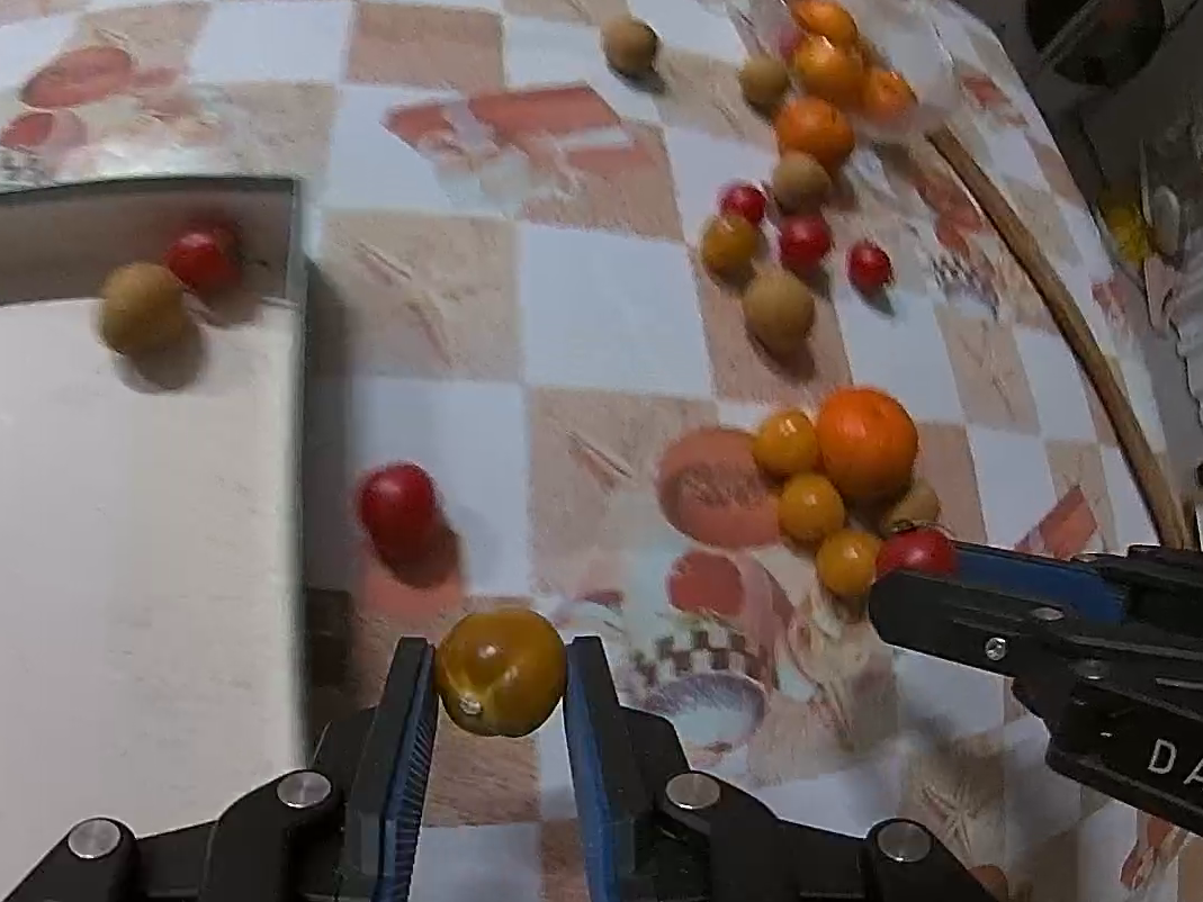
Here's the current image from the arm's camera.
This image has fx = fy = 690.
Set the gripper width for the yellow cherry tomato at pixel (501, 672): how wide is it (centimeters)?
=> 2.2 centimeters
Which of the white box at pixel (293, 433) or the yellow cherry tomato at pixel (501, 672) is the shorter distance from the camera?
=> The yellow cherry tomato
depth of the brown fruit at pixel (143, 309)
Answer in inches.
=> 6.7 inches
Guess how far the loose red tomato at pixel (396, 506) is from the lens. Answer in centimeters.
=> 17.3 centimeters
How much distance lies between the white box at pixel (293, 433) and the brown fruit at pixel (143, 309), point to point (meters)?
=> 0.064 meters
